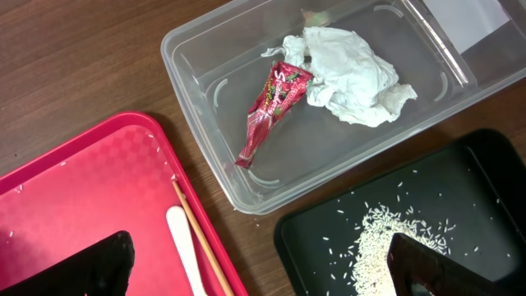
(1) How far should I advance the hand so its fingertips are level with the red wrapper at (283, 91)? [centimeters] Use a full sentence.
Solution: In the gripper's forward direction, the gap from the tips to the red wrapper at (283, 91) measures 24 centimeters.
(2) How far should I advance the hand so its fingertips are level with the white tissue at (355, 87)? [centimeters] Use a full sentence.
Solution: In the gripper's forward direction, the gap from the tips to the white tissue at (355, 87) measures 20 centimeters.
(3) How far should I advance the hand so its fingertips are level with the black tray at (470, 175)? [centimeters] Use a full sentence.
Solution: In the gripper's forward direction, the gap from the tips to the black tray at (470, 175) measures 20 centimeters.
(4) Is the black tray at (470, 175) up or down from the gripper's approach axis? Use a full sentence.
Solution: In the gripper's own frame, pointing straight at the black tray at (470, 175) requires the gripper to move down.
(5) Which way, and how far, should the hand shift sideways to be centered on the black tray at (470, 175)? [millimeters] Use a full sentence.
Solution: Taken left-right from the claw, the black tray at (470, 175) is located 246 millimeters to the right.
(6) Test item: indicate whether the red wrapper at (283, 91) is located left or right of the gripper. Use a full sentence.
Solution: To reach the red wrapper at (283, 91), the hand has to go right.
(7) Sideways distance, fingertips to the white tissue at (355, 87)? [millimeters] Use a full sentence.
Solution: In the left-right direction, the white tissue at (355, 87) is displaced from the claw by 97 millimeters to the right.
